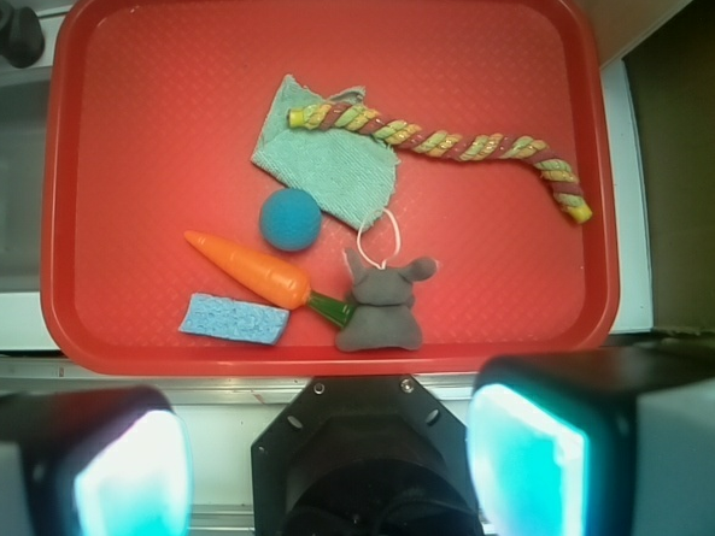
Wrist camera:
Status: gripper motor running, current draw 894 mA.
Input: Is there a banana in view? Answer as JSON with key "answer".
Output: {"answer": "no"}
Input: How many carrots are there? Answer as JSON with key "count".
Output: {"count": 1}
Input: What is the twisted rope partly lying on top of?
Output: The twisted rope is partly lying on the light blue-green cloth.
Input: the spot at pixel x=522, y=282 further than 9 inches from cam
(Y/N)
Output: Y
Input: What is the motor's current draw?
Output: 894 mA
